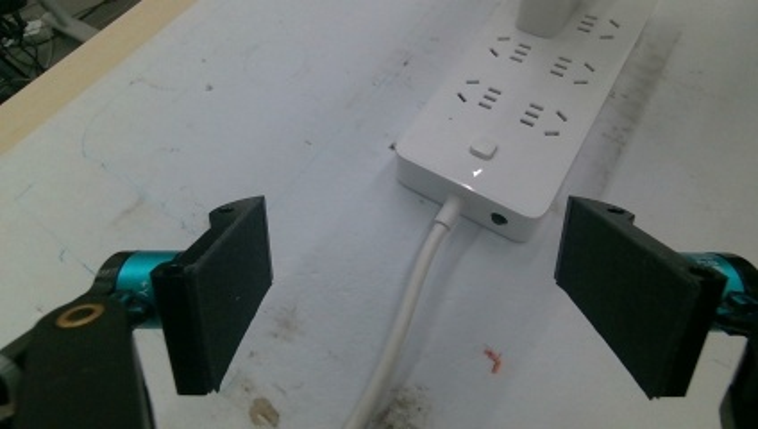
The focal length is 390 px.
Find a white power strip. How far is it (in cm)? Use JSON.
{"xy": [490, 143], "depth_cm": 20.5}
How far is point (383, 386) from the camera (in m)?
0.177
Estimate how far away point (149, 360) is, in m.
0.198
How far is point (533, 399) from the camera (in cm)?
17.1
